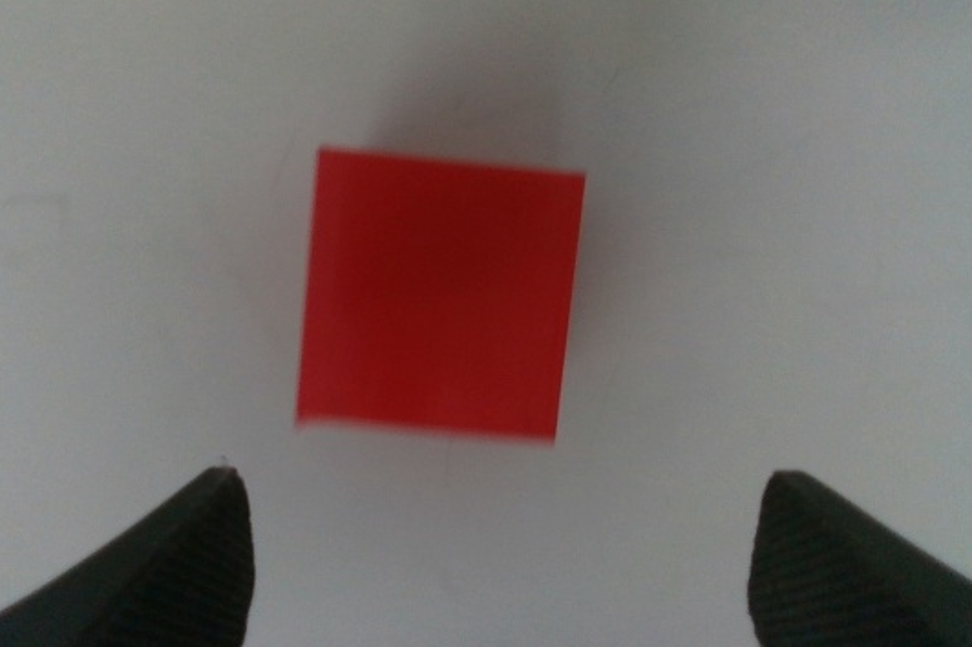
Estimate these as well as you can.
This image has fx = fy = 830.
### Would you say the end effector should go up or down, in its camera view, to point directly at the red cube at (x=437, y=289)?
Up.

### What's the forward offset of the red cube at (x=437, y=289) from the fingertips along the tool axis?
Approx. 2 inches.

